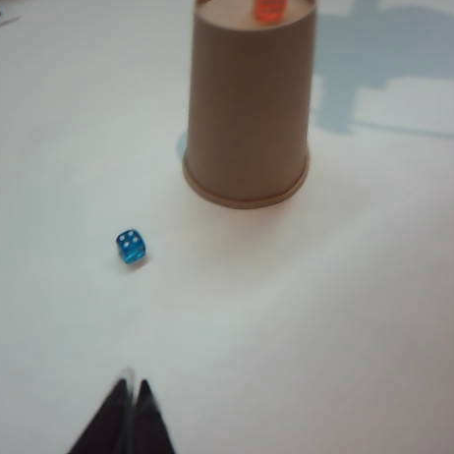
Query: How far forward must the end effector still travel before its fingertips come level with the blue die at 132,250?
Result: Approx. 11.8 centimetres.
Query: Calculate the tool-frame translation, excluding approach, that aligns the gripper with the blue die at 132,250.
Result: Left: 1.3 centimetres; down: 3.9 centimetres.
